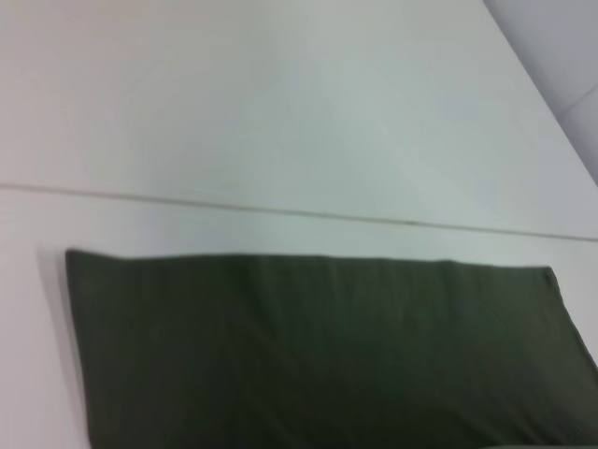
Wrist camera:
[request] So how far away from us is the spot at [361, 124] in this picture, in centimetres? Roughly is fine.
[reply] The camera is 59 cm from the spot at [361, 124].
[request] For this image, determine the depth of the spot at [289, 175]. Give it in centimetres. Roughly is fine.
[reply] 48 cm or so.
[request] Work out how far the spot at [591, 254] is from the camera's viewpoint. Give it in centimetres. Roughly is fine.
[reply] 73 cm or so.
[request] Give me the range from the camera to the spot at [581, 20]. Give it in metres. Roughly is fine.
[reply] Estimated at 0.91 m.
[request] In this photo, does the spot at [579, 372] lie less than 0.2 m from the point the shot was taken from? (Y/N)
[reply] N
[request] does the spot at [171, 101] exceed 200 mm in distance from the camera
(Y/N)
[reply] Y
